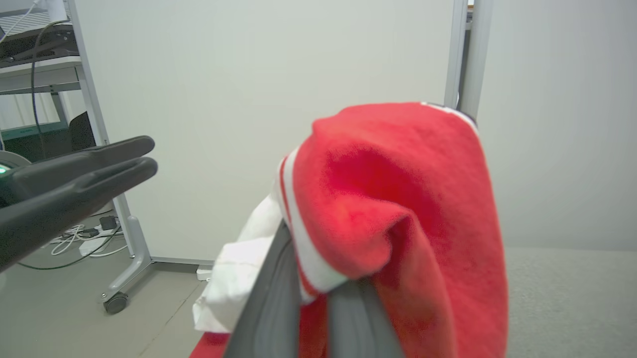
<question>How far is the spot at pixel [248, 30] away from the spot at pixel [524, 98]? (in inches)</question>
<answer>around 26.6 in</answer>
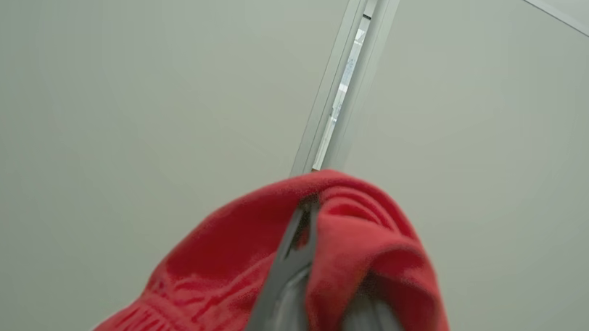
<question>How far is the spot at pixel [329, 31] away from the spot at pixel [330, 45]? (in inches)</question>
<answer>around 0.9 in</answer>
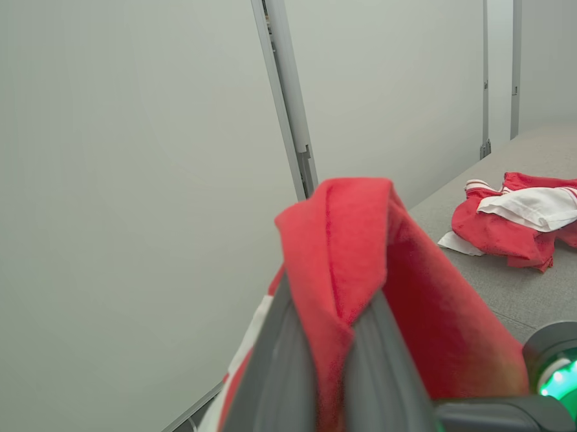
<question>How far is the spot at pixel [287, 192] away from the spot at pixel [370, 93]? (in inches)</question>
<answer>around 15.0 in</answer>
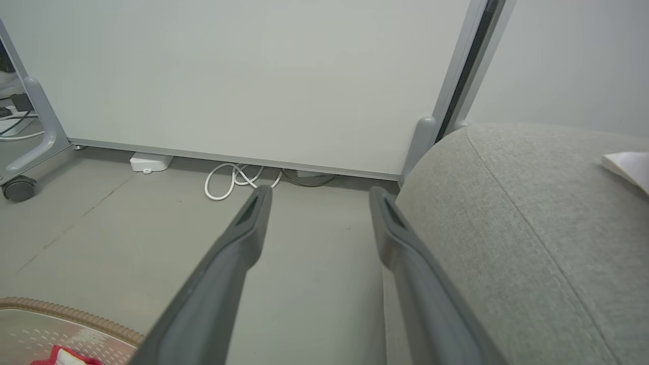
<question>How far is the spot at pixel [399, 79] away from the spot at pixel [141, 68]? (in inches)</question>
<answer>around 22.0 in</answer>
